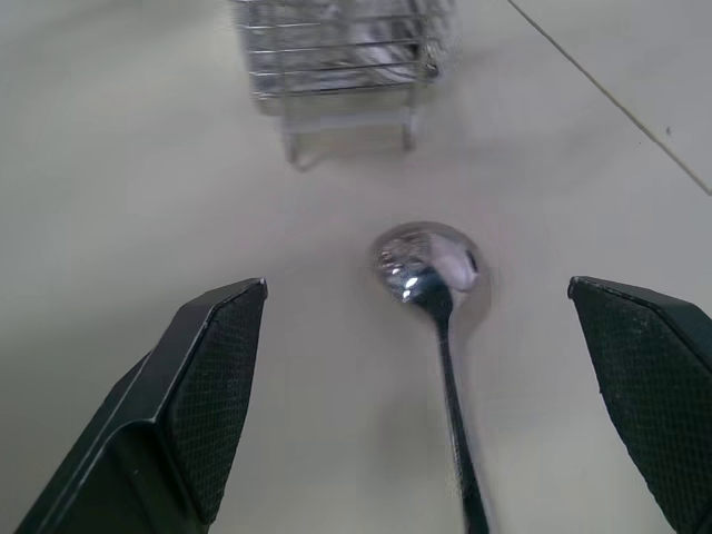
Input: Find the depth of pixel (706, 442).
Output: 62 mm.
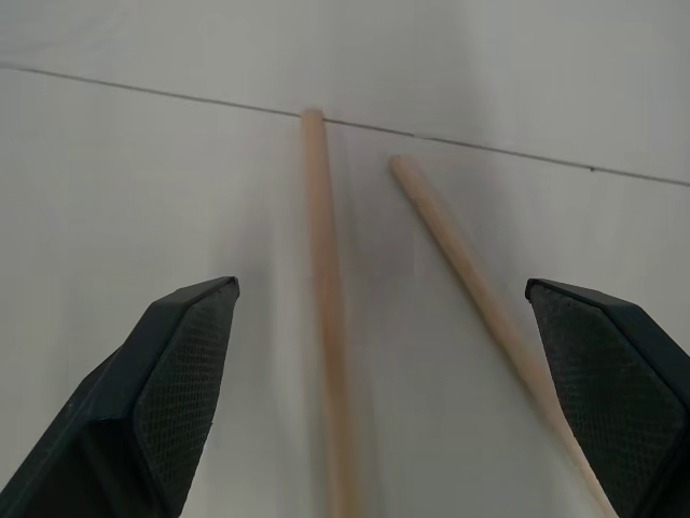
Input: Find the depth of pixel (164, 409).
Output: 64 mm.
